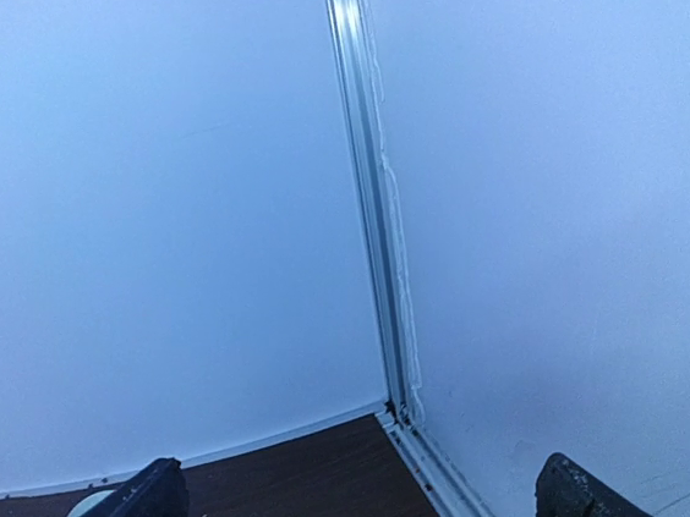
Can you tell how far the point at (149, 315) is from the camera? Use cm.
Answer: Maybe 48.1 cm.
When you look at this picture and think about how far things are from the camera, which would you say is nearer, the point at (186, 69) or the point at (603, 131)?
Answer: The closer one is the point at (603, 131).
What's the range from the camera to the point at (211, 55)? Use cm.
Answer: About 42.5 cm from the camera.
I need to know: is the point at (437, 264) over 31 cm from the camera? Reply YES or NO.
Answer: YES.
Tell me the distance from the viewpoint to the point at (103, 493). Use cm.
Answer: I'd estimate 41.0 cm.
